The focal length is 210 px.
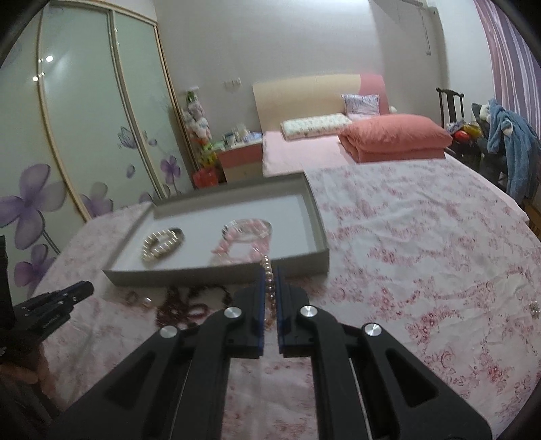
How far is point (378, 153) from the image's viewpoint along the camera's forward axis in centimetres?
102.3

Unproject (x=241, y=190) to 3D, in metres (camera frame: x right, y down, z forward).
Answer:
(-0.052, -0.057, 0.380)

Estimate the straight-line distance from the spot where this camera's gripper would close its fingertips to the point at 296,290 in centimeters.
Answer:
4.0

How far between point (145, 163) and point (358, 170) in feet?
5.271

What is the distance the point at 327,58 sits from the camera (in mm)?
1634

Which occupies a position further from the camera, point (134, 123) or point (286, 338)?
point (134, 123)

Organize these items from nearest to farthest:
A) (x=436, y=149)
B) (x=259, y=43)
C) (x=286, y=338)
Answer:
1. (x=286, y=338)
2. (x=436, y=149)
3. (x=259, y=43)

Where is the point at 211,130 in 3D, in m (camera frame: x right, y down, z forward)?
(-0.650, -1.009, 2.099)

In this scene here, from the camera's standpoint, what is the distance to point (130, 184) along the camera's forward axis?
4.029ft

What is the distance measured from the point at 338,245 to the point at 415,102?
2.746 metres

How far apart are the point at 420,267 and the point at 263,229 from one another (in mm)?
206

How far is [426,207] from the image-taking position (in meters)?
0.260

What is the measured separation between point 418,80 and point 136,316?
3069 millimetres

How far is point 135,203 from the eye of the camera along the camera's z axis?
1274mm

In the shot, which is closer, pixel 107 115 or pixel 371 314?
pixel 371 314

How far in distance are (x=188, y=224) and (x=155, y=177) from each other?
1.461 m

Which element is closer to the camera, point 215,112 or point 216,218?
point 216,218

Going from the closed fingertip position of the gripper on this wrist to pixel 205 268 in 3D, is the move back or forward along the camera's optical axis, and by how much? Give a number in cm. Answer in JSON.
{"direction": "forward", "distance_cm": 8.0}

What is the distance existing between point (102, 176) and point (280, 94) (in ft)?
5.811

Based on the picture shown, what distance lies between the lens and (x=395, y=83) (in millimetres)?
1697

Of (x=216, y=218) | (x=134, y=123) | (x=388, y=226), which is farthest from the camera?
(x=134, y=123)

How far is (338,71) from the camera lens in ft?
5.618

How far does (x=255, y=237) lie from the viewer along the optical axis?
27.9 centimetres

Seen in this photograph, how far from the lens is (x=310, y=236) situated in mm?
266

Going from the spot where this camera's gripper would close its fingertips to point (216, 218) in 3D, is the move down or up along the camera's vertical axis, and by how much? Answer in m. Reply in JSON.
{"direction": "up", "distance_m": 0.041}

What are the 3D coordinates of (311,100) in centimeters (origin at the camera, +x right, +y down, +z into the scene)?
(43.0, -124.0, 186.4)

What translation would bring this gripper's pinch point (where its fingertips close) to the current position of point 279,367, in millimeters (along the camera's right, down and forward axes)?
(7, 85, 12)
